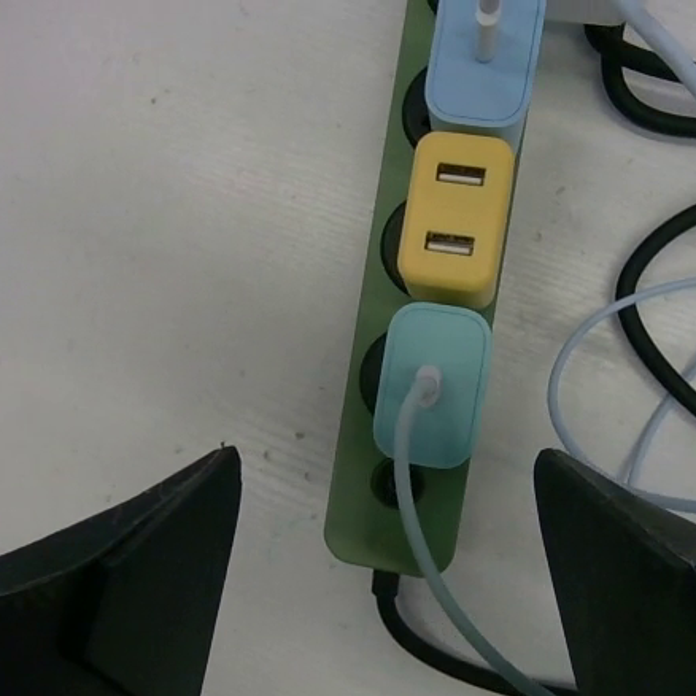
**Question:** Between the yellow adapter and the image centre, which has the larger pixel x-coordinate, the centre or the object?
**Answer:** the object

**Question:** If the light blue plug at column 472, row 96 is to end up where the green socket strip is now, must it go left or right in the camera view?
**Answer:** left

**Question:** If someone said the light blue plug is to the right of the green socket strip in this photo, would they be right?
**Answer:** yes

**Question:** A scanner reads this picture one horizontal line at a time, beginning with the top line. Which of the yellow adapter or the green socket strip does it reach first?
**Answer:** the yellow adapter

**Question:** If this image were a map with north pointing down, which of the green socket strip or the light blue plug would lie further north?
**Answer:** the green socket strip

